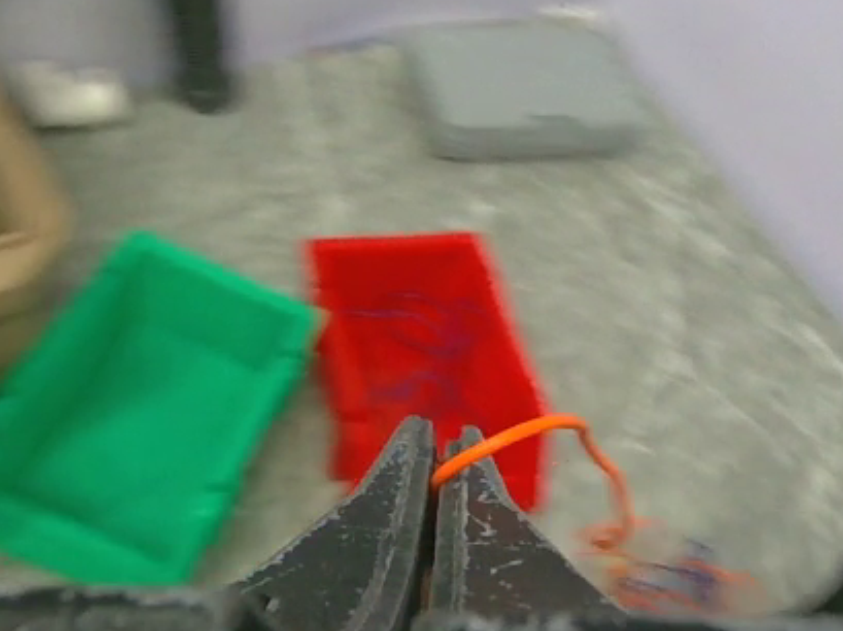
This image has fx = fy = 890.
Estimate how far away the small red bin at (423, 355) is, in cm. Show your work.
Real size ≈ 12.4 cm
Opposite edges: (318, 363), (516, 337)
Size in pixels = √((516 - 318)² + (363 - 337)²) = 200 px
Distance = focal length × real size / size in pixels = 890 × 12.4 / 200 = 55.2 cm
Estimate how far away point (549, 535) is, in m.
0.577
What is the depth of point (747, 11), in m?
0.799
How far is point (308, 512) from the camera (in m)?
0.533
